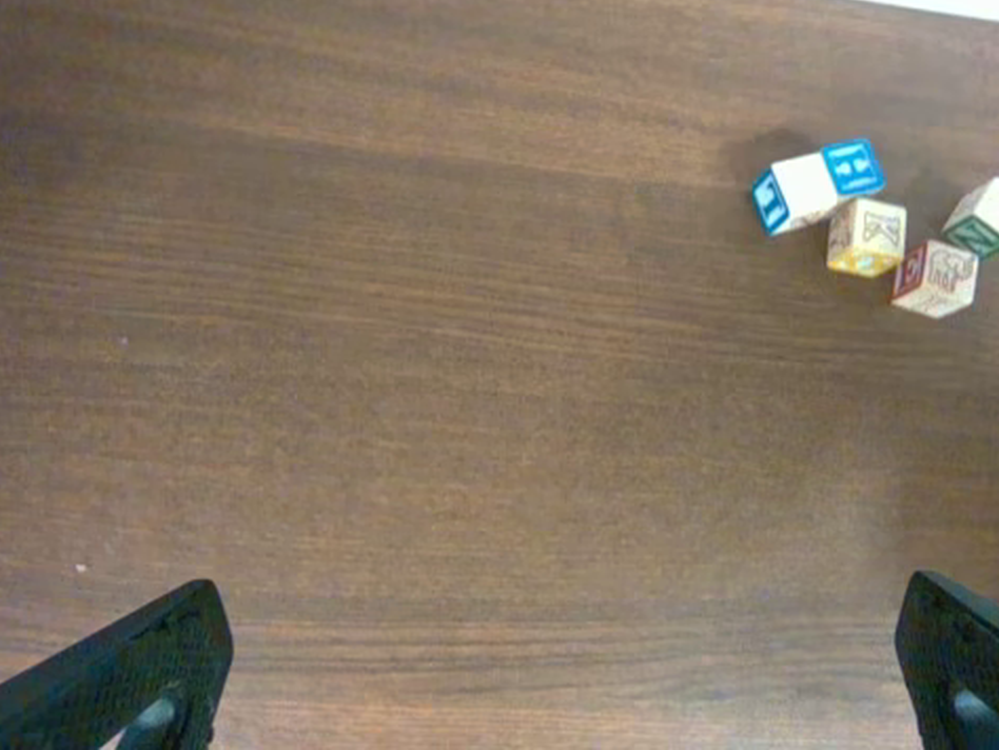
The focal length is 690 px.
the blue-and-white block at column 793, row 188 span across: 42 millimetres
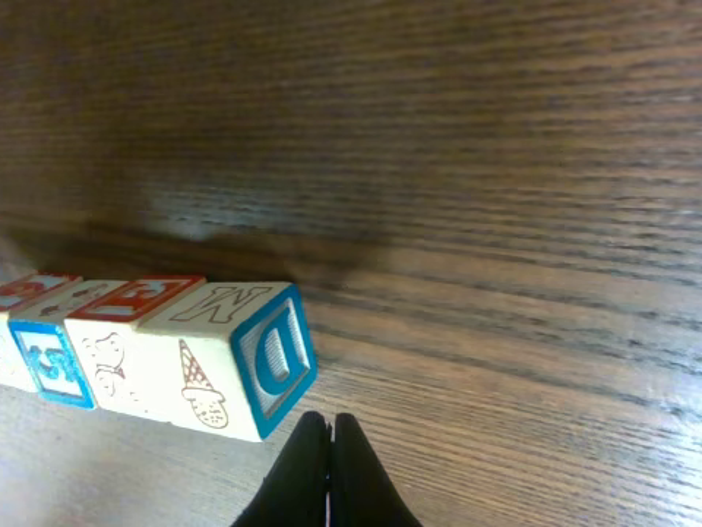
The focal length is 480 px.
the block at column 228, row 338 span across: 37 millimetres
